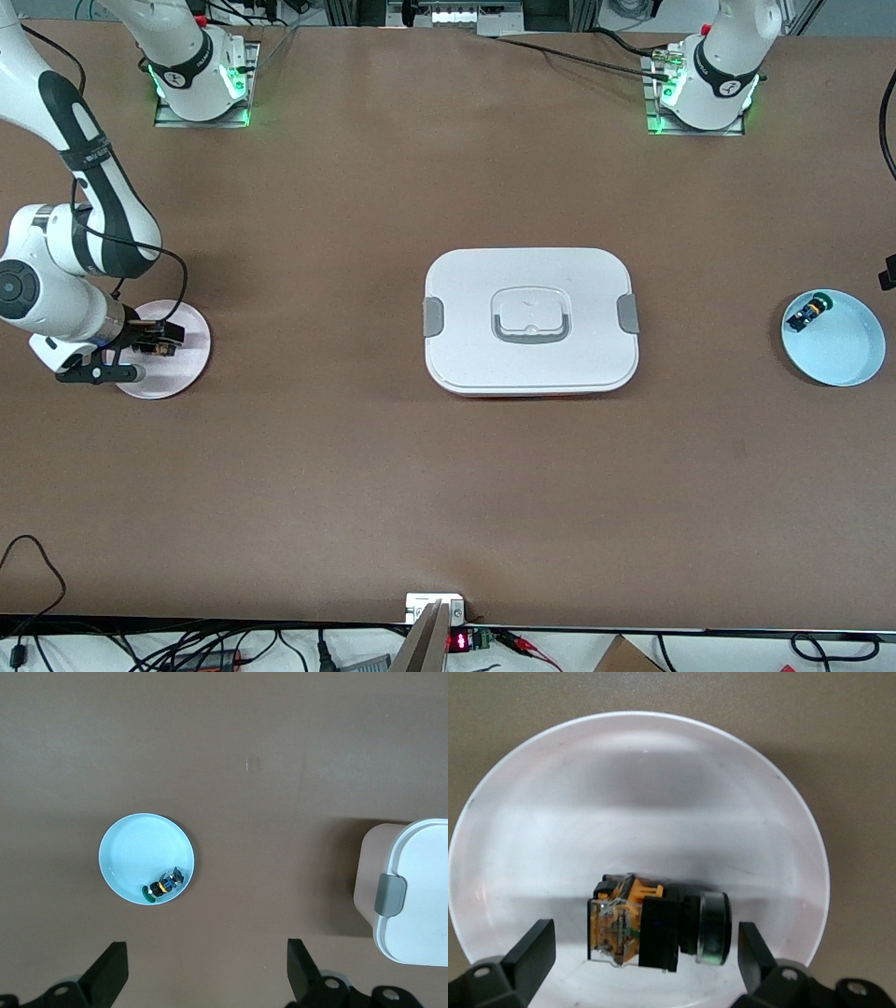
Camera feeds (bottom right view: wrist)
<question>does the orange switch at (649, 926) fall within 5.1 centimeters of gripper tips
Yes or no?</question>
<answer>yes</answer>
